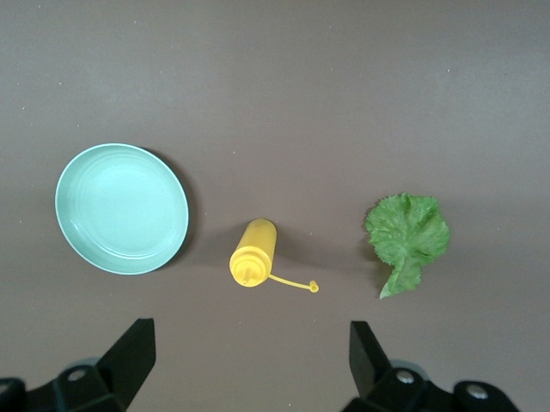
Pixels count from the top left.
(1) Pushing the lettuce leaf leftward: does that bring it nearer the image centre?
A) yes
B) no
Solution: A
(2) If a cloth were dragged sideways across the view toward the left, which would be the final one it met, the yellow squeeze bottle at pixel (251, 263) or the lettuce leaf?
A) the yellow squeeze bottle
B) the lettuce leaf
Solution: A
